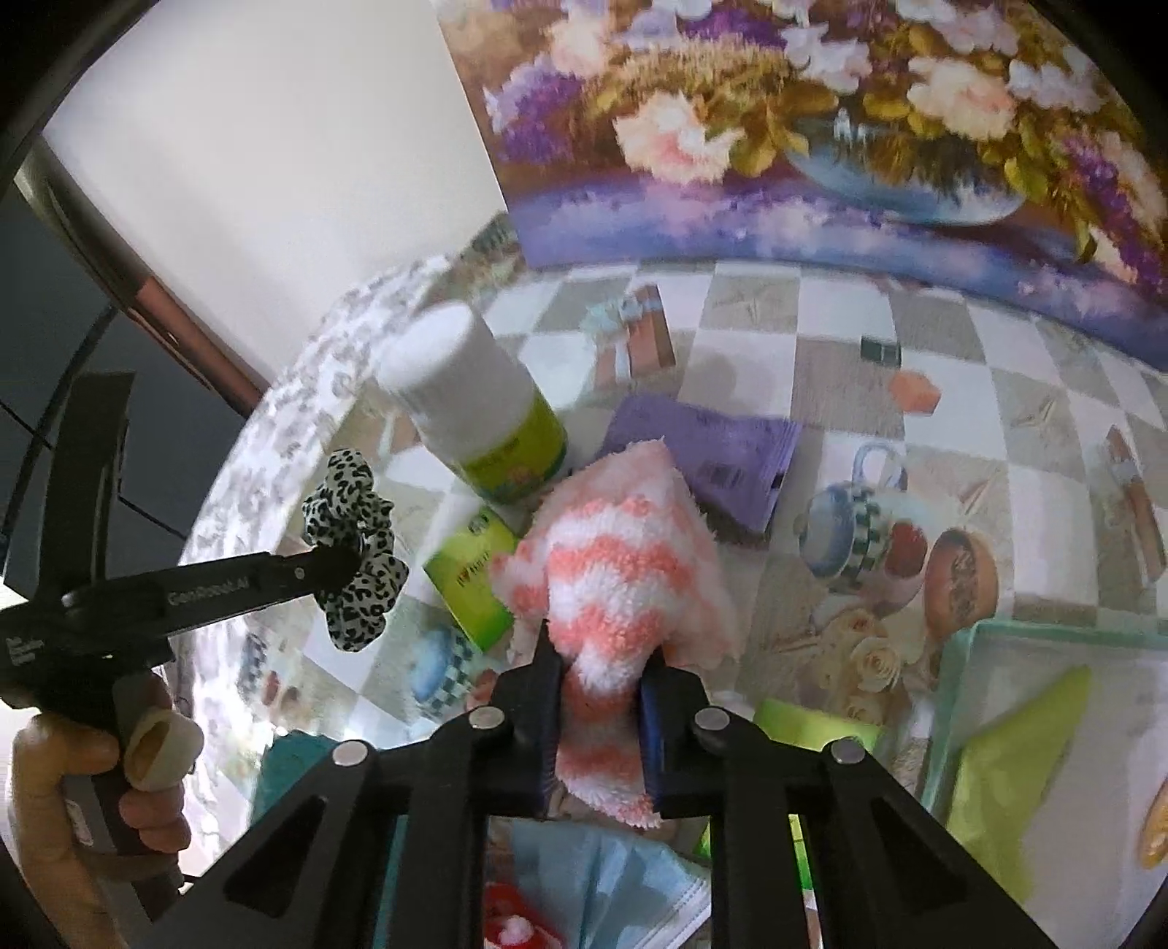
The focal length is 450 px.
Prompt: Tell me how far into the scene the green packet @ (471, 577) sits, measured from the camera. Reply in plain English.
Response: The camera sees the green packet @ (471, 577) at a depth of 201 millimeters.

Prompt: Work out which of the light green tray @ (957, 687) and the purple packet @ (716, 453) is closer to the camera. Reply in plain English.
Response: Of the light green tray @ (957, 687) and the purple packet @ (716, 453), the one in front from the camera's view is the light green tray.

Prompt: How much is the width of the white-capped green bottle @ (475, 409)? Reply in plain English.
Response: The white-capped green bottle @ (475, 409) has a width of 56 millimeters.

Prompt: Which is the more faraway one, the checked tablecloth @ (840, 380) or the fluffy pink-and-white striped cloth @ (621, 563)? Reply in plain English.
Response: Of the checked tablecloth @ (840, 380) and the fluffy pink-and-white striped cloth @ (621, 563), the camera is farther from the checked tablecloth.

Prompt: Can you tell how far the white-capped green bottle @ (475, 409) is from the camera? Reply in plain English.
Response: The distance from the camera to the white-capped green bottle @ (475, 409) is 173 millimeters.

